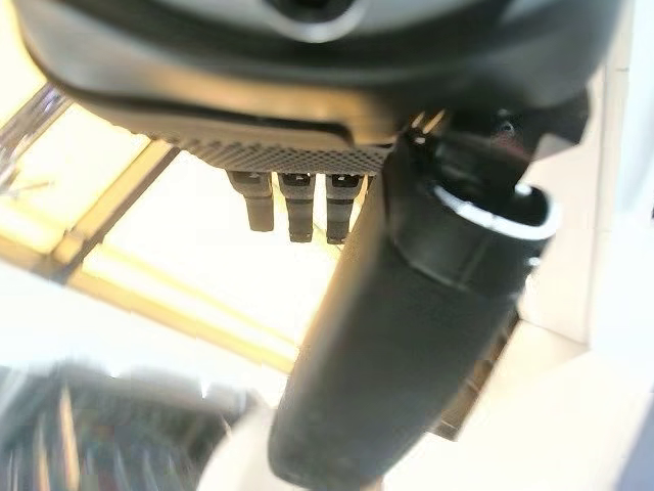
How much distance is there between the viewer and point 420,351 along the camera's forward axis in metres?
0.067

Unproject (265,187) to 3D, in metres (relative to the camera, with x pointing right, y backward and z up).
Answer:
(-0.030, -0.122, 0.028)

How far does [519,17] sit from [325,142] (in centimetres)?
3.5

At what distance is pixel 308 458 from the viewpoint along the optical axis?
0.094m

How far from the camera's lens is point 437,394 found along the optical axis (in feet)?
0.240

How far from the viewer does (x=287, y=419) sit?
0.305 ft

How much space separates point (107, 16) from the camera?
0.137ft

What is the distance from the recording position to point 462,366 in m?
0.068

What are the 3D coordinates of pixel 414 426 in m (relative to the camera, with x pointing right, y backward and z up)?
(0.019, -0.080, -0.043)

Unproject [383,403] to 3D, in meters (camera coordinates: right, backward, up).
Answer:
(0.010, -0.076, -0.035)

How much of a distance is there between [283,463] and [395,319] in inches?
2.76

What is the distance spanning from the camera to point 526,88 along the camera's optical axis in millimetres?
48

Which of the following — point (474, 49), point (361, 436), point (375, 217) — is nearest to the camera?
point (474, 49)

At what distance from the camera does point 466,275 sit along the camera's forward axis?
0.188 ft

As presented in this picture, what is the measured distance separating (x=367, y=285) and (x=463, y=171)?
2.8 centimetres

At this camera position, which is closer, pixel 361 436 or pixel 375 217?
pixel 375 217

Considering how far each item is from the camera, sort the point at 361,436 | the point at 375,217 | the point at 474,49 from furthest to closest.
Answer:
1. the point at 361,436
2. the point at 375,217
3. the point at 474,49

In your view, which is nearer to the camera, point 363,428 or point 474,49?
point 474,49

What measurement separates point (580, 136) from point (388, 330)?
1.96 inches

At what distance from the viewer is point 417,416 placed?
0.077m

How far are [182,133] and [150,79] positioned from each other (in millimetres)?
13

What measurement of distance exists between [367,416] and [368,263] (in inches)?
1.68

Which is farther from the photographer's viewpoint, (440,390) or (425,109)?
(440,390)
